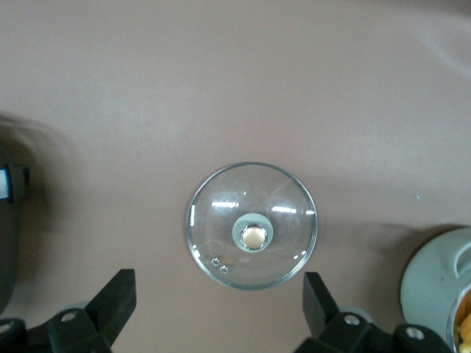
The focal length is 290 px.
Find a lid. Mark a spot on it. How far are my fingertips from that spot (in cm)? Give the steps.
Where the fingertips would meet: at (219, 287), depth ≈ 16.4 cm
Lid: at (252, 220), depth ≈ 49.3 cm
Ahead = object depth - fingertip depth = 49.3 - 16.4 = 32.9 cm
Right of the fingertips ≈ 3.6 cm
Down from the fingertips ≈ 0.8 cm
Straight-line distance = √(ahead² + right² + down²) = √(32.9² + 3.6² + 0.8²) = 33.1 cm
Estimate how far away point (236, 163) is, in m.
0.516
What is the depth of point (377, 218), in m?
0.530
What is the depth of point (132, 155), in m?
0.514
